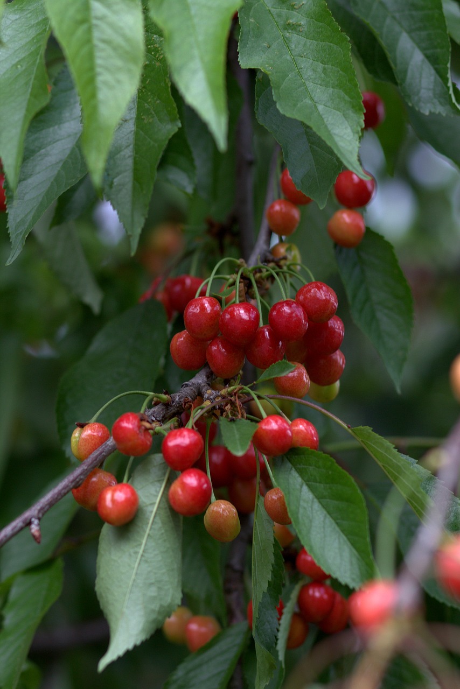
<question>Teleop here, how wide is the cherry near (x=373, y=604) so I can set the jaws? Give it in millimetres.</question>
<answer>17 millimetres</answer>
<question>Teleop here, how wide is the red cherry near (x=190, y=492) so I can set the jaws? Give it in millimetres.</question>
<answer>20 millimetres</answer>
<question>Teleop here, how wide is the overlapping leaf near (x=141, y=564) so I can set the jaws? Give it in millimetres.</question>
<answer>35 millimetres</answer>
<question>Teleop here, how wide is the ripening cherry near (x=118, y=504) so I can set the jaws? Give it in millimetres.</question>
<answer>18 millimetres</answer>
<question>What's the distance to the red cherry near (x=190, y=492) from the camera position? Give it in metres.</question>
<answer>0.410 metres</answer>
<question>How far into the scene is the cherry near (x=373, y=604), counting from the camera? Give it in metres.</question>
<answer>0.278 metres</answer>
